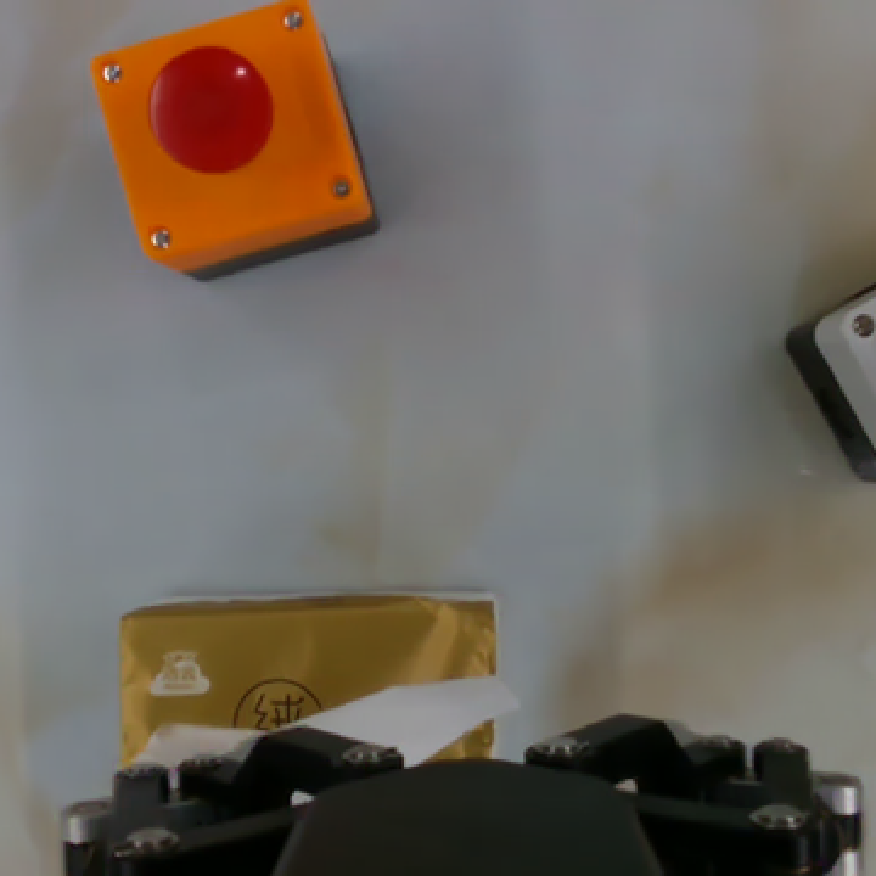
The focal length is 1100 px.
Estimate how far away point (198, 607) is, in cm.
40.6
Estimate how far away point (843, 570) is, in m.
0.451
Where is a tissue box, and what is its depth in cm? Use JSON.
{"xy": [244, 665], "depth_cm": 39.6}
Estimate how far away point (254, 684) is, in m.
0.396
